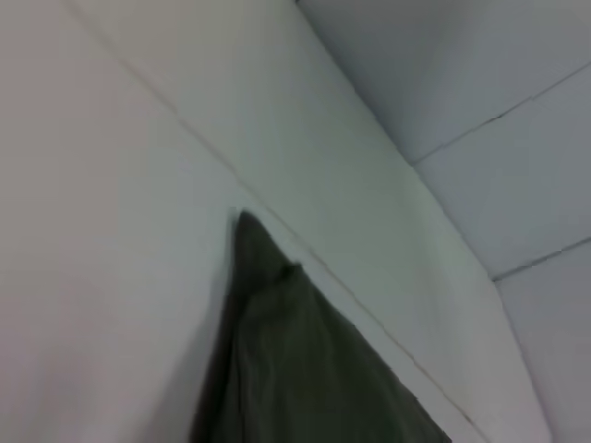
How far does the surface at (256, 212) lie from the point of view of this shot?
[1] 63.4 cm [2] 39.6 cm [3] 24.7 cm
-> 2
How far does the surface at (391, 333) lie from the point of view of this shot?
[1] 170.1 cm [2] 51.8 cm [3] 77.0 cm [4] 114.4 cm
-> 2
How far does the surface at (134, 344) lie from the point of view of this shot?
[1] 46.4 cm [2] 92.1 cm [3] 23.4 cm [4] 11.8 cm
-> 3
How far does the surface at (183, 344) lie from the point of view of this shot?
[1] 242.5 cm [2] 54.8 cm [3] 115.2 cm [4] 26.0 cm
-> 4
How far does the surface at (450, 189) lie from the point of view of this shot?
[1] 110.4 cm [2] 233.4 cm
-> 1
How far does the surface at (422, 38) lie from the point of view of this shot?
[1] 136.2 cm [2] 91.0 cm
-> 2
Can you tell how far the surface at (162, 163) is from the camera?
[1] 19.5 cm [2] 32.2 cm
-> 2
